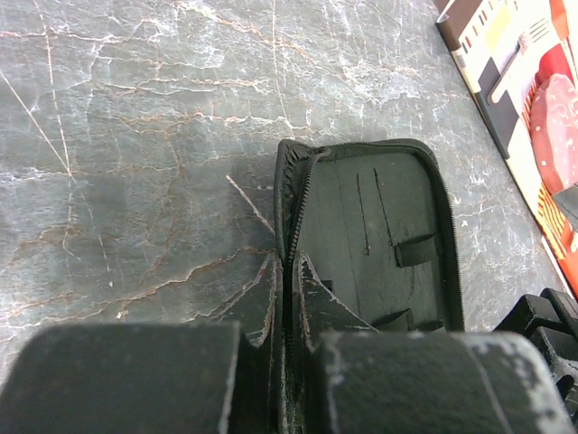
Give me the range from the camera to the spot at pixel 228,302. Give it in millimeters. 185 millimeters
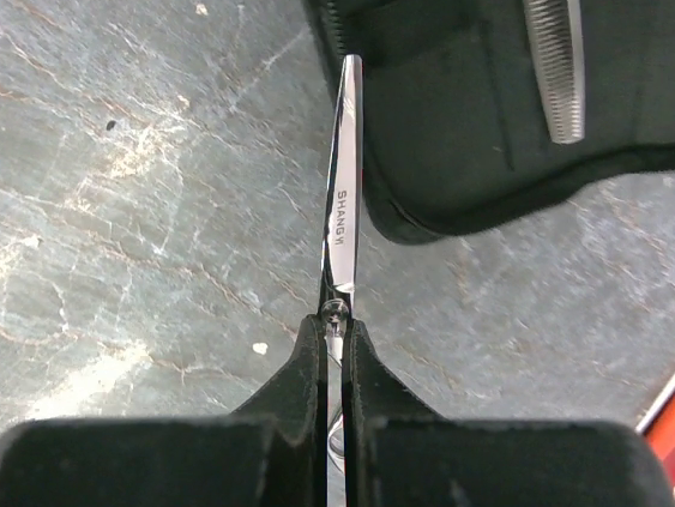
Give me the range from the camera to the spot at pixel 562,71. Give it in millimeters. 160 millimeters
